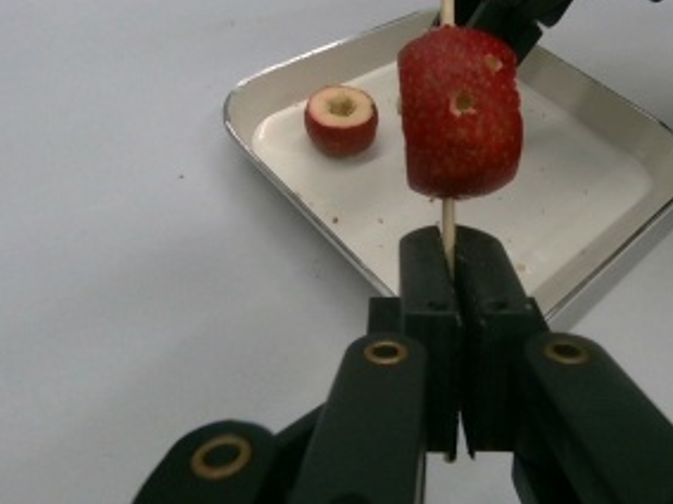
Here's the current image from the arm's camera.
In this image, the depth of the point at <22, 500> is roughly 14 centimetres.
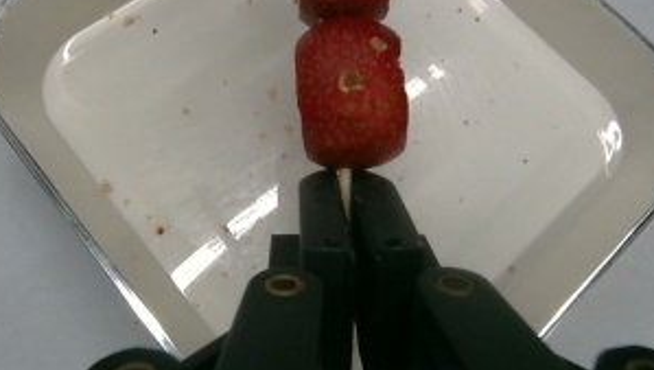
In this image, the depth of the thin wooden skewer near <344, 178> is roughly 10 centimetres.
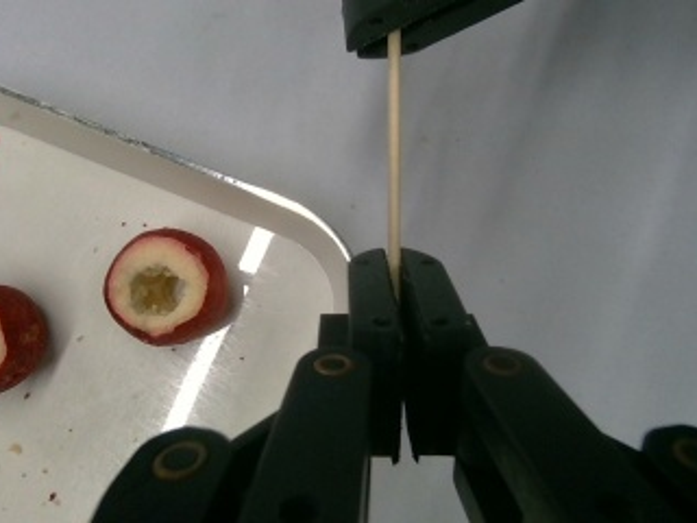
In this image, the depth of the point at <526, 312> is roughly 14 centimetres.
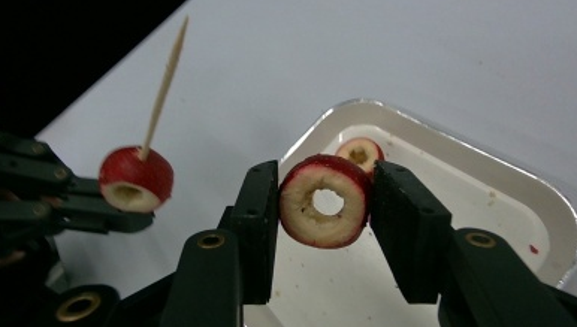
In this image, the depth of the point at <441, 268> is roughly 7 centimetres.
